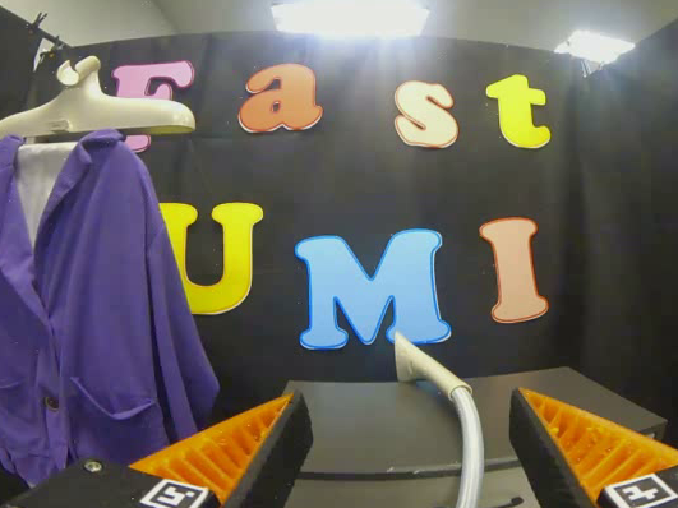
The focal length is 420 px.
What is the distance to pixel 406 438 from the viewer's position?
47.9cm

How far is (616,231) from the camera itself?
915mm

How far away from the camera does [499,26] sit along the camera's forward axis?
279.0 cm

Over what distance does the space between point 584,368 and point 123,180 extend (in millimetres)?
1104

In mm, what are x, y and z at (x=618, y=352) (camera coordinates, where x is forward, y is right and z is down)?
(854, 683, 307)

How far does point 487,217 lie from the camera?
39.50 inches

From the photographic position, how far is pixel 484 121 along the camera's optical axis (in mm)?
1049

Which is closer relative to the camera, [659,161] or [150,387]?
[150,387]

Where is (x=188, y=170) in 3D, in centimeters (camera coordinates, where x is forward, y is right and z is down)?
(99.6, -38.8, -23.2)

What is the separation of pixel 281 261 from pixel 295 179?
9.02 inches

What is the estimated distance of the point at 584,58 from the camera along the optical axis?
107.2 cm

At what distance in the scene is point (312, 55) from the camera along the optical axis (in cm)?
105.8

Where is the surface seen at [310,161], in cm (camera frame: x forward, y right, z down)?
(101.0, -7.4, -25.9)

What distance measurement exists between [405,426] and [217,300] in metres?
0.582

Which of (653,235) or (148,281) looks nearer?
(148,281)

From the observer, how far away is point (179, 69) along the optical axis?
1006 millimetres

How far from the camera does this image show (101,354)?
42.9 cm

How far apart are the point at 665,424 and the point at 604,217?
0.748 meters

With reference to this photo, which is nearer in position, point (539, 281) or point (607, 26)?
point (539, 281)

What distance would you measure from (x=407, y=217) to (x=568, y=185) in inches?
18.99

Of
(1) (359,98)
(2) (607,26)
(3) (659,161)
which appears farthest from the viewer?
(2) (607,26)

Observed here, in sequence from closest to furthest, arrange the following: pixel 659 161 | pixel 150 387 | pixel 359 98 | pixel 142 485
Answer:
pixel 142 485 < pixel 150 387 < pixel 659 161 < pixel 359 98

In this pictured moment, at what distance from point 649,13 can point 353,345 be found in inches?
141.74
